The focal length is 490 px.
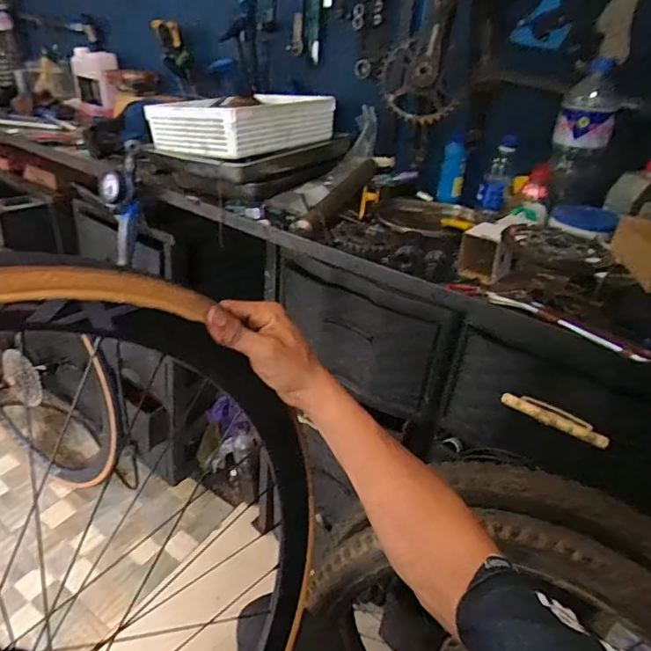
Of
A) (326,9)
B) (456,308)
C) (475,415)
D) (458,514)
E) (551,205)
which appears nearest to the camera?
(458,514)

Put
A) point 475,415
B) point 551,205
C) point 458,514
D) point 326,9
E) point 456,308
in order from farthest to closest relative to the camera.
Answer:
point 326,9, point 551,205, point 475,415, point 456,308, point 458,514

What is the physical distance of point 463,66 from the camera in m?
0.779

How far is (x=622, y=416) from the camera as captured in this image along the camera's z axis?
694mm

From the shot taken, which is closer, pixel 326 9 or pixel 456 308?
pixel 456 308

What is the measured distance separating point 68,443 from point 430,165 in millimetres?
1229

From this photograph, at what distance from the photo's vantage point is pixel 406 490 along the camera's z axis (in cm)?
43.8

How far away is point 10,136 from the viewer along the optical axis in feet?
4.024

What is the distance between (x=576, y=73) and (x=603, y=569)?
0.758m

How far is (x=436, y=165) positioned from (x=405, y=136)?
0.097 m

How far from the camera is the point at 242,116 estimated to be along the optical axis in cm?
85.2

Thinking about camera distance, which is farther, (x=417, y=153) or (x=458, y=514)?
(x=417, y=153)

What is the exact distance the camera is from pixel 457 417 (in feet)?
2.649

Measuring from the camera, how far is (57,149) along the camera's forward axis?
1.135 meters

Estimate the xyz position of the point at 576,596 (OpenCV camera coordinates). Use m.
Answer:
(0.325, 0.351, 0.639)

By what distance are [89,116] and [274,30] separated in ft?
2.203

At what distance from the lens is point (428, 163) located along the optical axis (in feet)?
3.412

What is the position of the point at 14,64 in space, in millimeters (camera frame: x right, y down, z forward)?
(-1000, -839, 1588)

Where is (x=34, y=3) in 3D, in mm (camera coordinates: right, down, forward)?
(-869, -963, 1475)

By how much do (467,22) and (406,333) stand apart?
0.475 meters

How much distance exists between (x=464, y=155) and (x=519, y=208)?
187 millimetres

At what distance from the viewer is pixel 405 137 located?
41.51 inches

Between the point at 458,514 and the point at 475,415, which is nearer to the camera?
the point at 458,514
